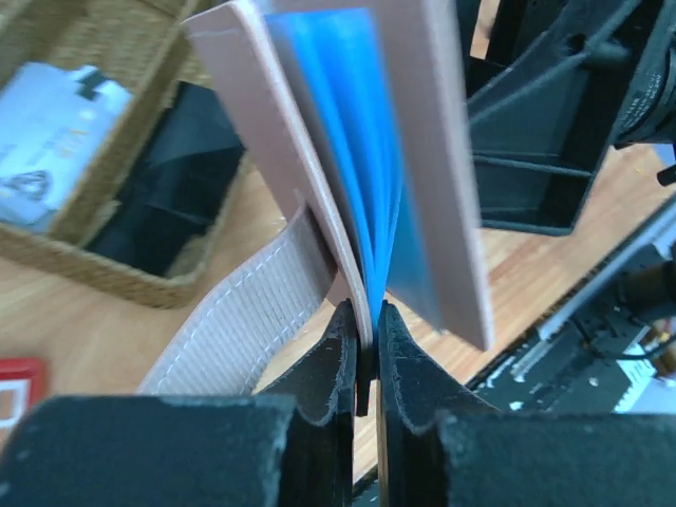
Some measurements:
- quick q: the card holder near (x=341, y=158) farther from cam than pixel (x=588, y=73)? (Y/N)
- N
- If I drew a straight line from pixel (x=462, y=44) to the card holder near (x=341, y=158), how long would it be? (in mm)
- Close to 133 millimeters.
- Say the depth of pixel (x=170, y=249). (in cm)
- 34.8 centimeters, roughly.
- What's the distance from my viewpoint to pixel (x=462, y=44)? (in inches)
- It's roughly 7.6 inches from the lens.
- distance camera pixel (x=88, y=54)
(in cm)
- About 38.0 centimeters.
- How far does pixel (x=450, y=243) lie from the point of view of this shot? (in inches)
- I'd say 4.4 inches.
